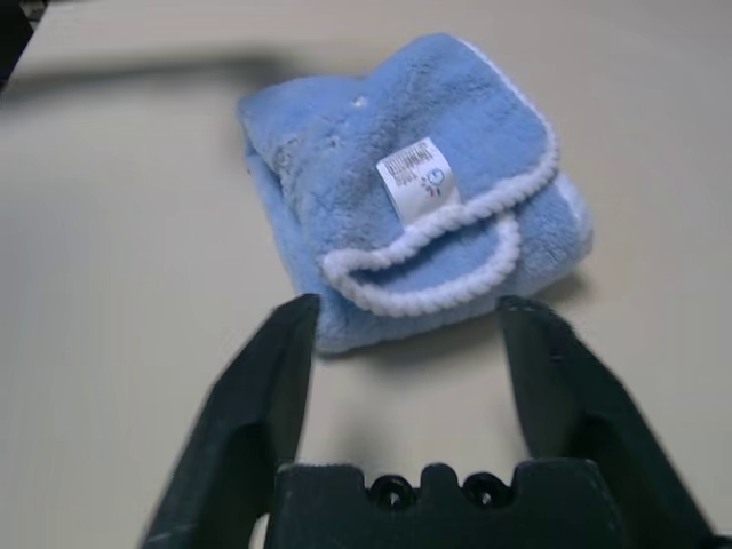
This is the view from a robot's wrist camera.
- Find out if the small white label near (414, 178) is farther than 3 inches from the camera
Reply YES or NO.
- YES
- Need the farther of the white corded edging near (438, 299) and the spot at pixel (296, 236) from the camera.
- The spot at pixel (296, 236) is the farther one.
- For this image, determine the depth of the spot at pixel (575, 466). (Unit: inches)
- 2.6 inches.
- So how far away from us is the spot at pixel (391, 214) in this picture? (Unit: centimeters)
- Approximately 16.5 centimeters.
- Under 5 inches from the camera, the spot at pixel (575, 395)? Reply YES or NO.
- YES
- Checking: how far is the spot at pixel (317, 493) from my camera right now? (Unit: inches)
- I'd say 2.5 inches.
